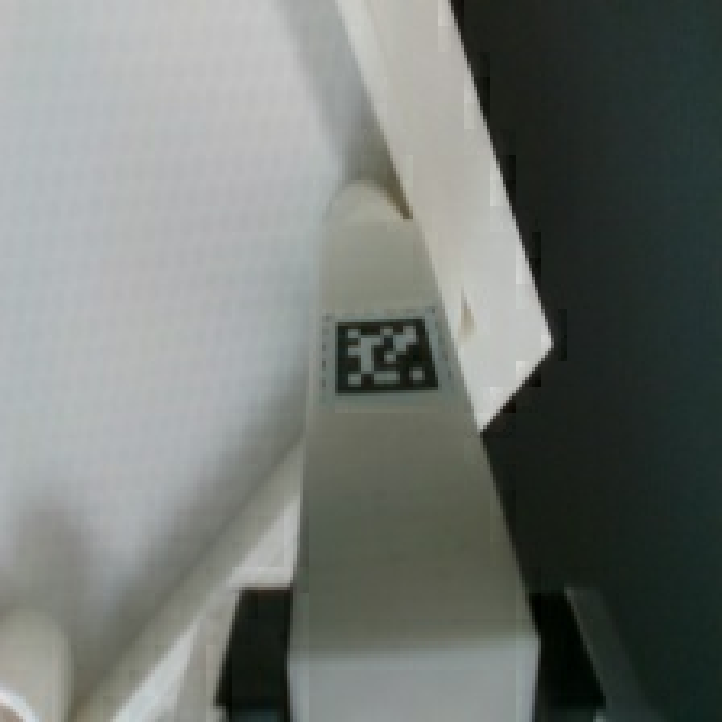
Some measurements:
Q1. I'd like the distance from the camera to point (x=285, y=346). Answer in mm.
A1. 194 millimeters

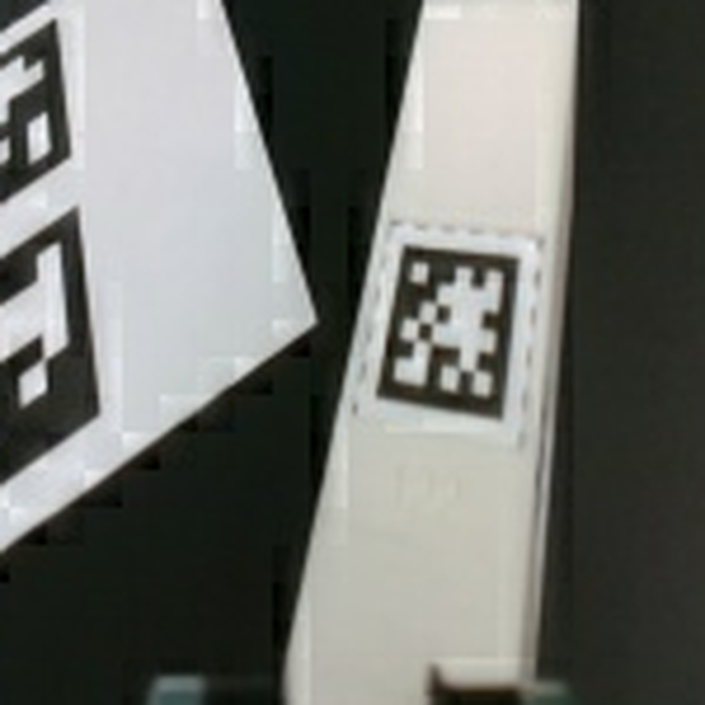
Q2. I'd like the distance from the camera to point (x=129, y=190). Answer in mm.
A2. 199 millimeters

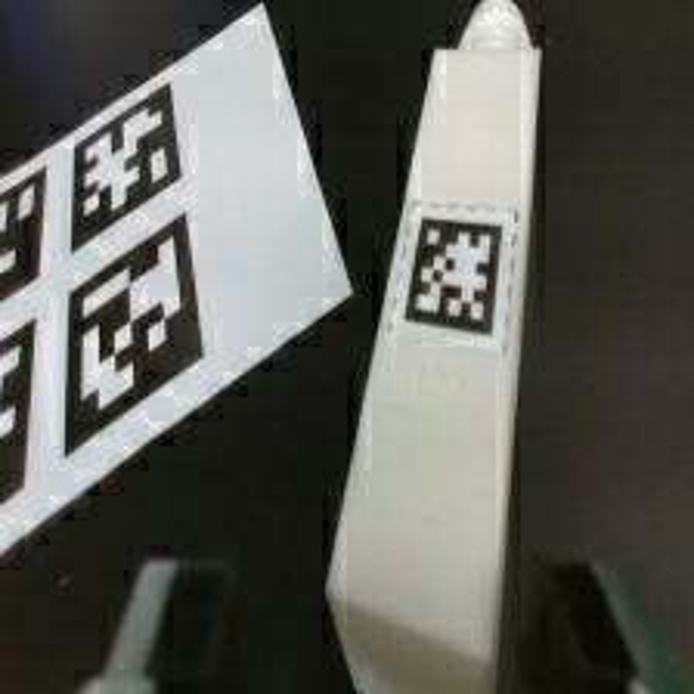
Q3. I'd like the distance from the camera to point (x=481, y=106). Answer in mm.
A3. 138 millimeters

